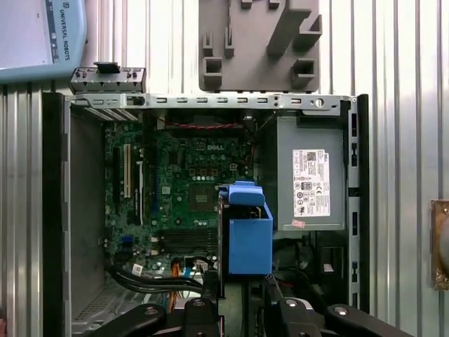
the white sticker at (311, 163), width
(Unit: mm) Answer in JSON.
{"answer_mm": 42}
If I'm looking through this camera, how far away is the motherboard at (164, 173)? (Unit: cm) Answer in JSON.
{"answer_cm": 45.5}
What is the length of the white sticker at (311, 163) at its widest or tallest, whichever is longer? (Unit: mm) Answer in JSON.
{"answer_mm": 78}
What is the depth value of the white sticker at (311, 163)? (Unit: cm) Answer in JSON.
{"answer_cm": 32.1}
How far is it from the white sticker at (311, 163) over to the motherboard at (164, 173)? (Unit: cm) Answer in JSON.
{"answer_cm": 24.0}
